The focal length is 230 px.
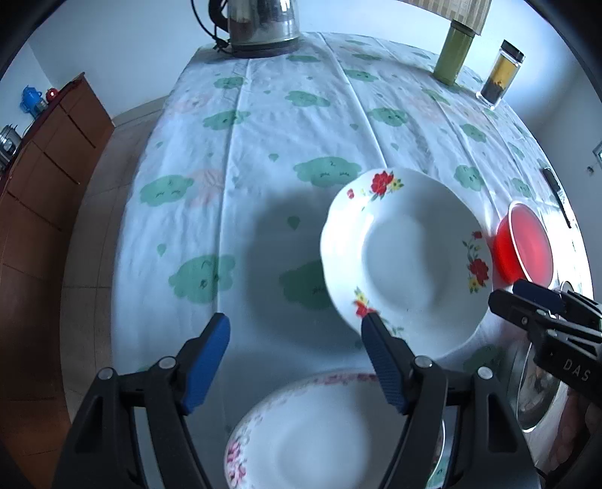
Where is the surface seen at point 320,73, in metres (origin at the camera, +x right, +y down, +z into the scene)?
(0.045, -0.323, 0.308)

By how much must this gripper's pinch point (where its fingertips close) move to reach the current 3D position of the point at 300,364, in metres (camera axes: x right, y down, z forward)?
(0.005, 0.051, 0.041)

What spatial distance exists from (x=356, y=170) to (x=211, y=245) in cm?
16.9

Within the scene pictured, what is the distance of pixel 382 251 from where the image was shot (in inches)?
7.97

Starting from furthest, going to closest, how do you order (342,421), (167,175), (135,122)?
(135,122), (167,175), (342,421)

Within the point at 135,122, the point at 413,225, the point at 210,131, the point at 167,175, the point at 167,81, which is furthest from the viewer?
the point at 135,122

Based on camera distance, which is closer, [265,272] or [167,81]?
[265,272]

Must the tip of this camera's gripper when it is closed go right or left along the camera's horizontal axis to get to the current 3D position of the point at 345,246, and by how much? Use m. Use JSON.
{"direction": "right", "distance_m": 0.042}

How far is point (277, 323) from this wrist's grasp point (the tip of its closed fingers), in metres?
0.057

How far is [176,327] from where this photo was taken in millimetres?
180

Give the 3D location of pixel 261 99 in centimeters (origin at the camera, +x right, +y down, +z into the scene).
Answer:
(-4.9, -23.2, 27.9)

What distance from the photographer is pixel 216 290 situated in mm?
192

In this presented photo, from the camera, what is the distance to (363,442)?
0.471 feet

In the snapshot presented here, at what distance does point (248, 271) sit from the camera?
19.7 centimetres

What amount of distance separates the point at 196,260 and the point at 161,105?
2161 mm

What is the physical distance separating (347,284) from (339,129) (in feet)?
0.656

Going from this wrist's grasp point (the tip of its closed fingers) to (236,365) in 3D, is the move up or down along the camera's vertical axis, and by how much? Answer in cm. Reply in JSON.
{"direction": "down", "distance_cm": 5.4}

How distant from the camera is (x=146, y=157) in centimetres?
24.6

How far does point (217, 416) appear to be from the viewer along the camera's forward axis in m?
0.155

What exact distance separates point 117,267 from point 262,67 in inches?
16.25

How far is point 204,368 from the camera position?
0.081 m

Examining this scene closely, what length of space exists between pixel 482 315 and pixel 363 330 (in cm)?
13.9

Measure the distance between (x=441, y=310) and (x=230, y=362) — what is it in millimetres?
195

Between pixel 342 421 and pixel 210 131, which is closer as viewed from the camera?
pixel 342 421

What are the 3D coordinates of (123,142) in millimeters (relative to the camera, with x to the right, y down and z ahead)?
(-1464, -989, 1387)

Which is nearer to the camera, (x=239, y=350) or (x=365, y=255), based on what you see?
(x=239, y=350)

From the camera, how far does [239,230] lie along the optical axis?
209 millimetres
